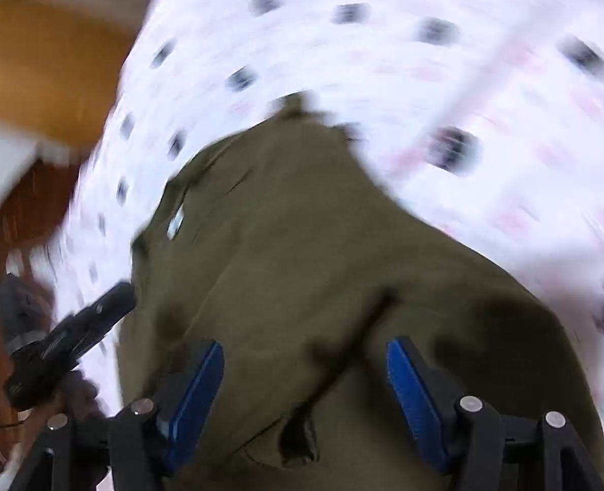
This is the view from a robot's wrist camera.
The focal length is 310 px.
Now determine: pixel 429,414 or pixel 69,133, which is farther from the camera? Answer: Pixel 69,133.
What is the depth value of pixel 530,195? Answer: 16.3cm.
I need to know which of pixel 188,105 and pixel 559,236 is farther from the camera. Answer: Pixel 188,105.
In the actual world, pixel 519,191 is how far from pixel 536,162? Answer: 2.4cm.
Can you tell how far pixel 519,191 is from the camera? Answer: 16.8cm.
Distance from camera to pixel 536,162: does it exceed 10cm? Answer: Yes.
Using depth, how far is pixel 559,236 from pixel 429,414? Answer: 15.4cm.
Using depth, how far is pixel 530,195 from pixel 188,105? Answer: 43.7cm.
